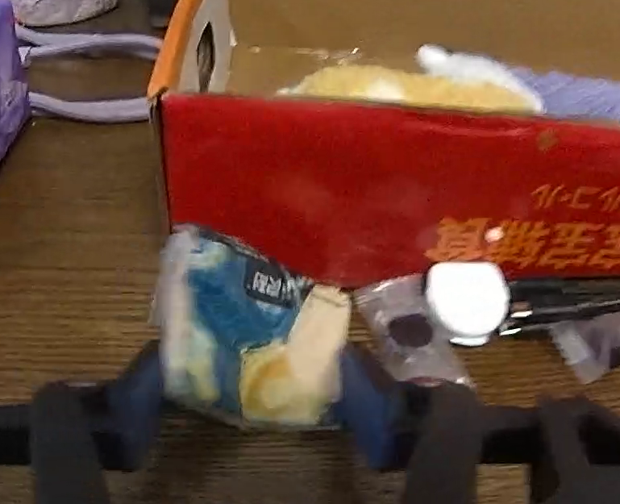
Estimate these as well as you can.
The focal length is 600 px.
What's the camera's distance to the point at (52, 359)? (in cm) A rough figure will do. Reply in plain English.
Measured from the camera, the point at (52, 359) is 18 centimeters away.

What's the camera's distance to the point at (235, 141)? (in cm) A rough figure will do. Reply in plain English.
Measured from the camera, the point at (235, 141) is 17 centimeters away.

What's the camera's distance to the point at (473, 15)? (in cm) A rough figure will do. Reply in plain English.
Measured from the camera, the point at (473, 15) is 38 centimeters away.

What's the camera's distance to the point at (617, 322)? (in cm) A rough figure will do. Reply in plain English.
Measured from the camera, the point at (617, 322) is 20 centimeters away.

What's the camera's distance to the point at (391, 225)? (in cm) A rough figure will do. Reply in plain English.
Measured from the camera, the point at (391, 225) is 19 centimeters away.

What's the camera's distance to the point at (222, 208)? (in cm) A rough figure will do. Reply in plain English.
Measured from the camera, the point at (222, 208) is 18 centimeters away.

